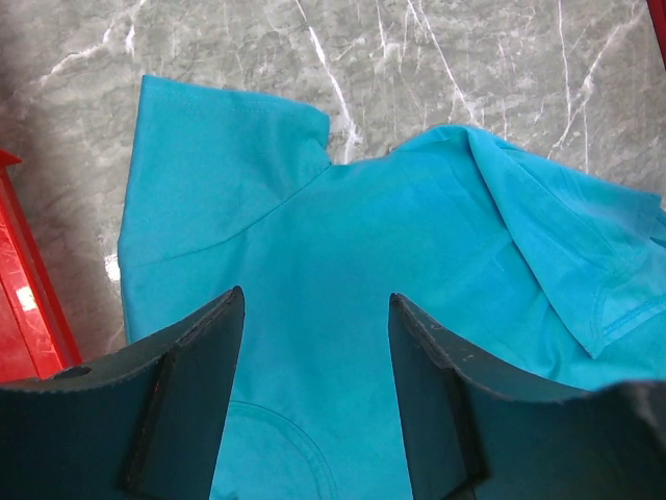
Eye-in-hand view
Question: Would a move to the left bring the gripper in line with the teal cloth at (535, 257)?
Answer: No

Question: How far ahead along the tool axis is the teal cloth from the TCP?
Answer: ~160 millimeters

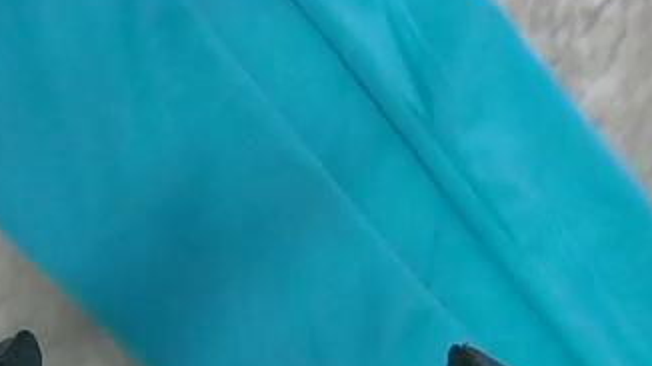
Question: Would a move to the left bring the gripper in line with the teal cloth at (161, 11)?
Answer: Yes

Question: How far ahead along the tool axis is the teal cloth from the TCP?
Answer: ~177 millimeters

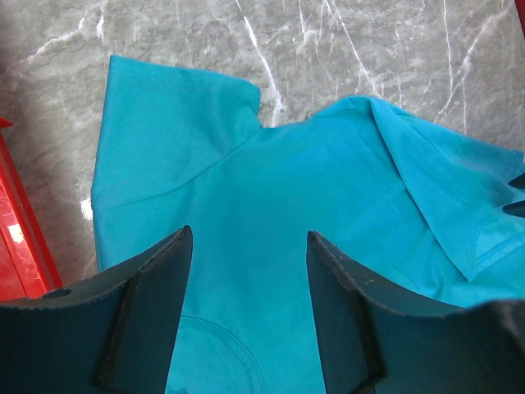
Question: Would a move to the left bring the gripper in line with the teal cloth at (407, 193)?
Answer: No

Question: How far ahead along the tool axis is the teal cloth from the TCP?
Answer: ~165 millimeters

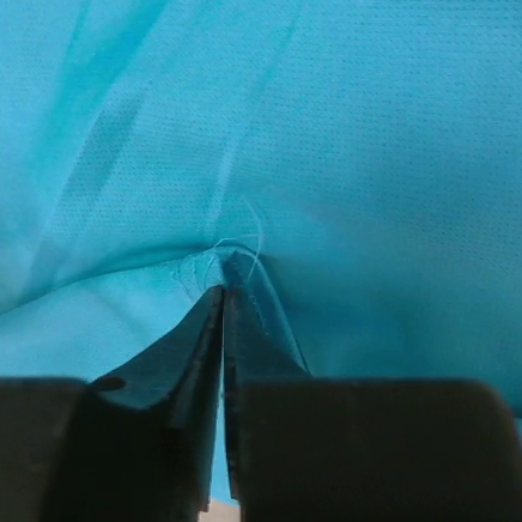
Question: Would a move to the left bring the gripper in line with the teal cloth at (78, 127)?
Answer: Yes

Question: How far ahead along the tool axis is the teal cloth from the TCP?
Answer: ~34 millimeters

